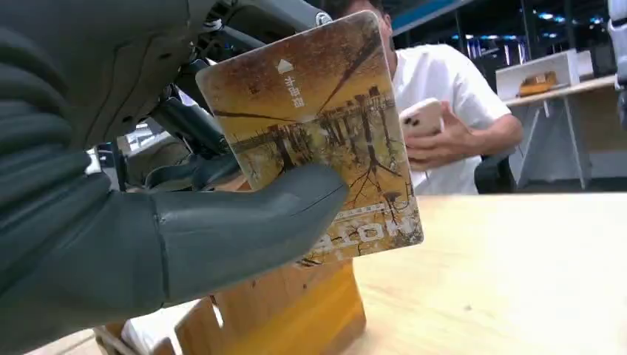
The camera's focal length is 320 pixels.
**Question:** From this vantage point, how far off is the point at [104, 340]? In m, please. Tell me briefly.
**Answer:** The point at [104, 340] appears at a camera distance of 0.210 m.

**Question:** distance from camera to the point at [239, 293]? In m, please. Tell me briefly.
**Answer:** The point at [239, 293] lies at roughly 0.178 m from the camera.

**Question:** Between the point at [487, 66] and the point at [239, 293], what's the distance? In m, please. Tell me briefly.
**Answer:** From the point at [487, 66] to the point at [239, 293] it is 1.252 m.

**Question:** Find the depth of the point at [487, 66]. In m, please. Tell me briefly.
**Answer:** In camera coordinates, the point at [487, 66] has a depth of 1.132 m.

